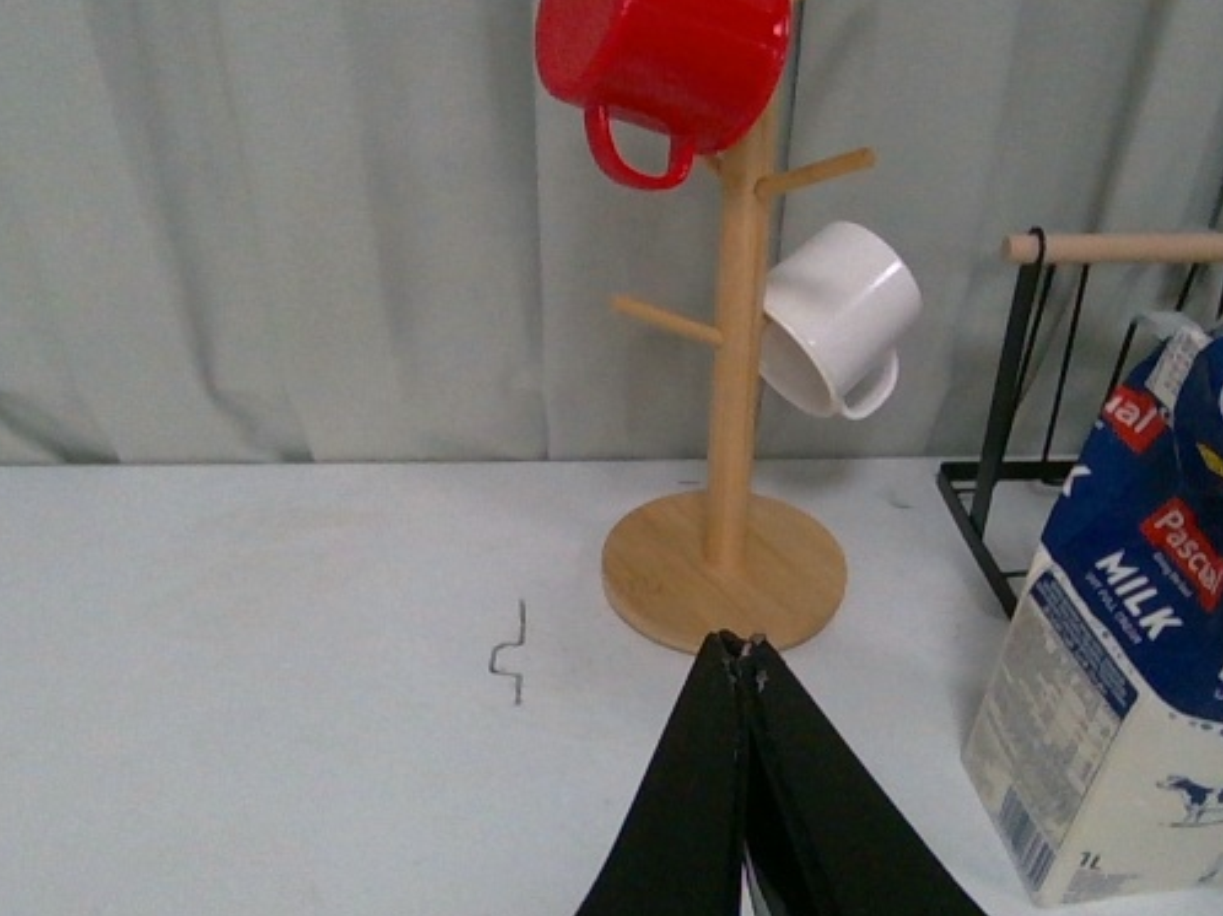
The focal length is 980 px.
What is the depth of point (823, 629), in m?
0.469
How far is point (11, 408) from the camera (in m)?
0.569
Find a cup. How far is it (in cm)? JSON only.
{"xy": [843, 298], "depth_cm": 42.8}
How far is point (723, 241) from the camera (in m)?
0.409
